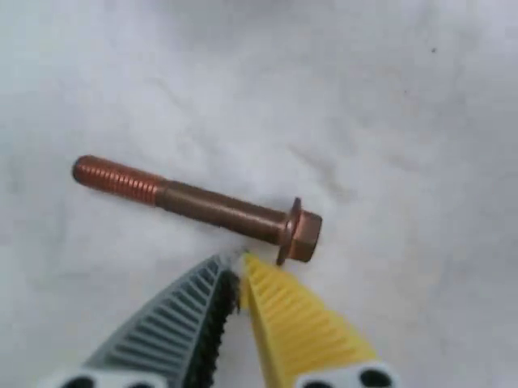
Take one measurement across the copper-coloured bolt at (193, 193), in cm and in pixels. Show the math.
Actual size ≈ 6.5 cm
Edge pixels: (124, 165), (316, 242)
Size in pixels = sqrt((316 - 124)^2 + (242 - 165)^2) = 207 px
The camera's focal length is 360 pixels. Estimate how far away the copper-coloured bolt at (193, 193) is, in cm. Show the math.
Depth = focal length * actual size / size in pixels = 360 * 6.5 / 207 = 11.3 cm
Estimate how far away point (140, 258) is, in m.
0.12
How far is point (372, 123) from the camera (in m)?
0.11
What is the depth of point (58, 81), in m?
0.12
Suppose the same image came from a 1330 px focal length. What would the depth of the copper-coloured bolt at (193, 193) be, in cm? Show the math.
Depth = focal length * actual size / size in pixels = 1330 * 6.5 / 207 = 41.8 cm
